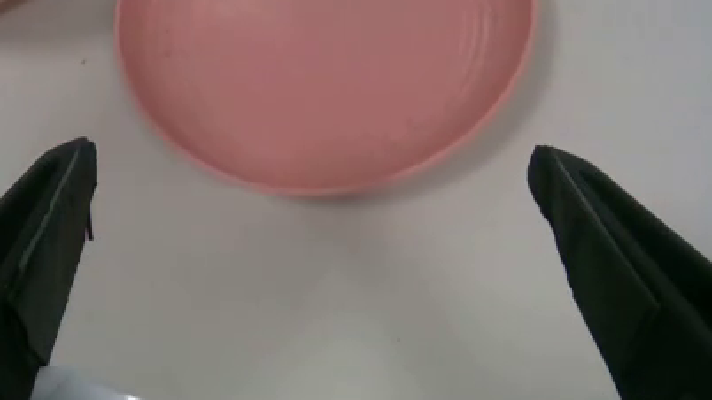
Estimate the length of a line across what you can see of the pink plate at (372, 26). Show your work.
True size ≈ 18.2 cm
Edge pixels: (117, 26), (532, 26)
Size in pixels = 532 - 117 = 415 px
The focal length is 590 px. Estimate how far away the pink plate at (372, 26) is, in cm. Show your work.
Distance from the camera = focal length × true size / size in pixels = 590 × 18.2 / 415 = 25.9 cm
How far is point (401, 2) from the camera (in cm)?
27.5
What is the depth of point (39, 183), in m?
0.107
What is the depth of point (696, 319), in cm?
7.8
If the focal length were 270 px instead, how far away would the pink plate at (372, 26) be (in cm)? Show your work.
Distance from the camera = focal length × true size / size in pixels = 270 × 18.2 / 415 = 11.8 cm
